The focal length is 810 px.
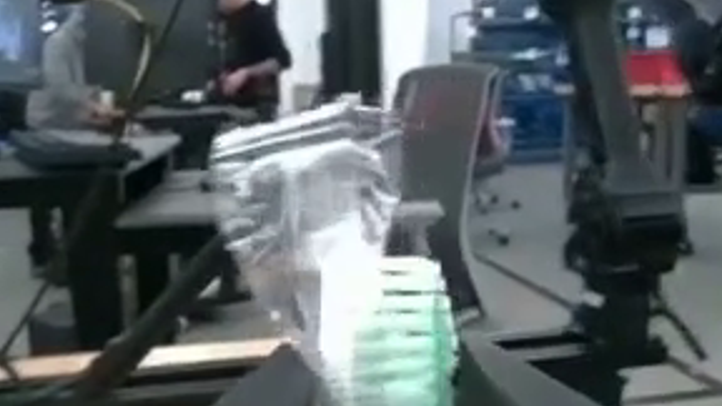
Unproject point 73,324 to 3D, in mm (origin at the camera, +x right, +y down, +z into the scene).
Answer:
(-442, 187, 1216)

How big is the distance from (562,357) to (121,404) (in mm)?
375

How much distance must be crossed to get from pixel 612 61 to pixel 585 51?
0.026 m

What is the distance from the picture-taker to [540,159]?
558.7 centimetres

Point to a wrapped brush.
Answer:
[362, 312]

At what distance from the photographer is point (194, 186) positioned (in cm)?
146.4

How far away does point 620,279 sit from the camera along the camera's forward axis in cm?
73.1

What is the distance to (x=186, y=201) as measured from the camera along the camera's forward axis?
1.332 m

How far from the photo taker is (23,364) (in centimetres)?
73.9

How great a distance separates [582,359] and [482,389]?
2.162 feet

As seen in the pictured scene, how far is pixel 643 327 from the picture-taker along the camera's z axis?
73.4 cm

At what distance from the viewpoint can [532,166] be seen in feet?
18.331

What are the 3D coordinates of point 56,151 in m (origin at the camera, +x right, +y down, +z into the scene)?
(-0.446, -0.075, 1.162)

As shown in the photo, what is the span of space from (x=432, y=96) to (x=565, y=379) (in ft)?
4.958

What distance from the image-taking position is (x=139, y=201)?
1331mm
